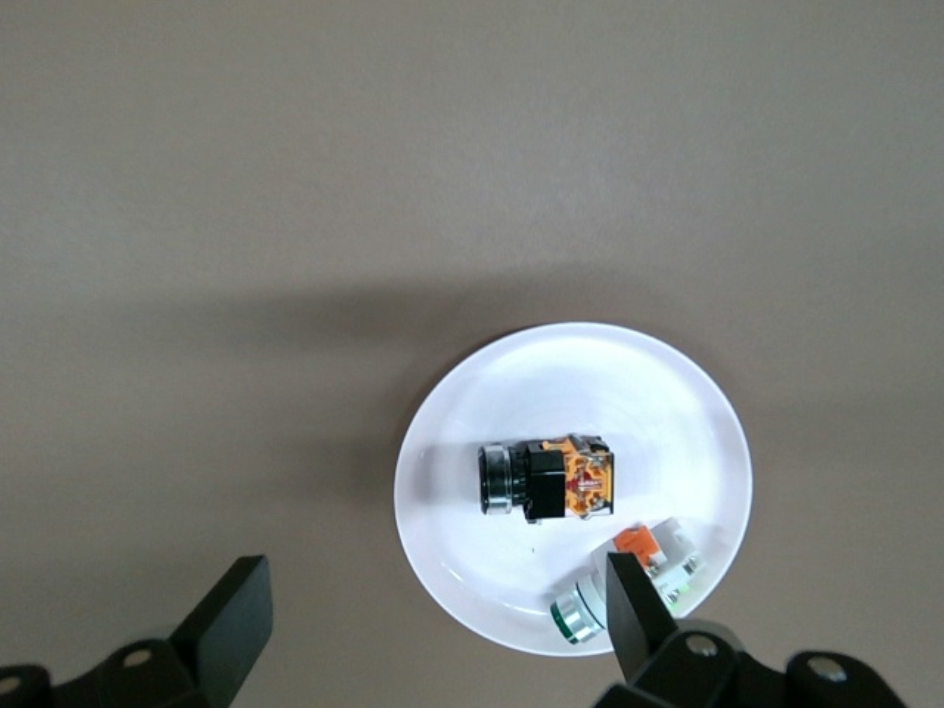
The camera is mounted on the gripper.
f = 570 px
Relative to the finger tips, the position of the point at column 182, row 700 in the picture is lower.
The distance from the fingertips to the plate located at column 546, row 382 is 15 cm.
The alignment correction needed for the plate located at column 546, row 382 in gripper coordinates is 5 cm to the right and 3 cm up.
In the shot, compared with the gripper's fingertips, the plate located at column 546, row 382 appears higher.
